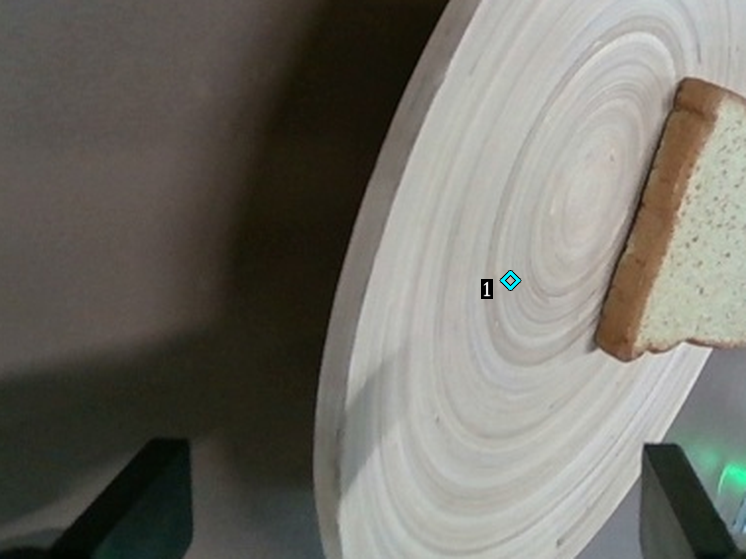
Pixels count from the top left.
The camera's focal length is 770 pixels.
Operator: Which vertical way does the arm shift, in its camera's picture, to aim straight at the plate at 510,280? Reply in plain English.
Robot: Up.
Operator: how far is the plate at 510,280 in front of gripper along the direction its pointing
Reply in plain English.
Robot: 0.087m in the pointing direction.
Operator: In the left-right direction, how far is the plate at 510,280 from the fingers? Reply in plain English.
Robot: My estimate is 0.025m right.
